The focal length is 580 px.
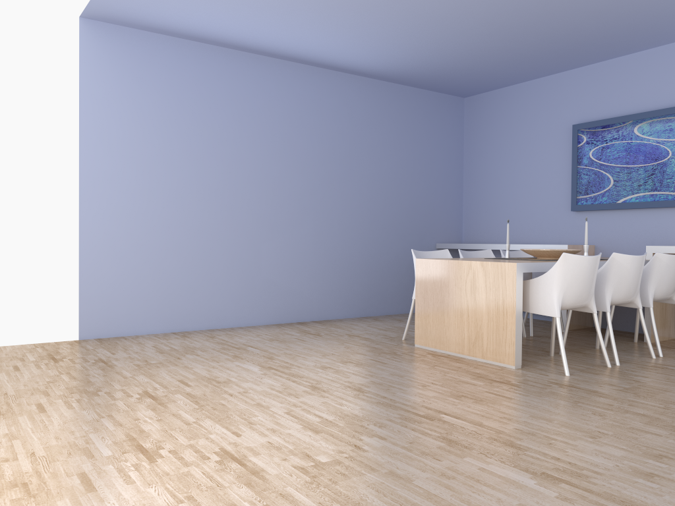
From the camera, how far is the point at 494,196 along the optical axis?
23.1 feet

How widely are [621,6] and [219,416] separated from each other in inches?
166

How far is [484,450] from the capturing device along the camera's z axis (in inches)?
94.3

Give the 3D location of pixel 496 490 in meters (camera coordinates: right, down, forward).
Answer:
(0.54, 0.82, 2.01)

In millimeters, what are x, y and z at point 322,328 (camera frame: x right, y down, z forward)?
(-151, 737, 5709)

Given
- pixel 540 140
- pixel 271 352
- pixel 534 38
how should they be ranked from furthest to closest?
pixel 540 140
pixel 534 38
pixel 271 352

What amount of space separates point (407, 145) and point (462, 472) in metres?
5.21

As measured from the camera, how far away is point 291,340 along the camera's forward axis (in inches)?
197

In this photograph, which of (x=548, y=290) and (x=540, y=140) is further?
(x=540, y=140)

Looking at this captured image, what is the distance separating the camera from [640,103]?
559 centimetres

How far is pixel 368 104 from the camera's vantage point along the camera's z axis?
6579 mm

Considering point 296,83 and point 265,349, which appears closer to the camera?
point 265,349

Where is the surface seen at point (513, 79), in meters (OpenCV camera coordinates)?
(1.98, -1.95, 6.58)

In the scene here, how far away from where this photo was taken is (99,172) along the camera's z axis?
196 inches

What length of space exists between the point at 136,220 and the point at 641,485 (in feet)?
14.3

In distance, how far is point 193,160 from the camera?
5.44m

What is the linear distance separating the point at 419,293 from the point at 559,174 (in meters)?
2.64

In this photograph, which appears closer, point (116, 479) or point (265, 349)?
point (116, 479)

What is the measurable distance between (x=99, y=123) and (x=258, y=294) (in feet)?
7.04

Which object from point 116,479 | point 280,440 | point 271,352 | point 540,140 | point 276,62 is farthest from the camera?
point 540,140

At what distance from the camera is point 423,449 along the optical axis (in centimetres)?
239

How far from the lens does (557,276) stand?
3862 millimetres

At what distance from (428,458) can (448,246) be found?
16.2 ft
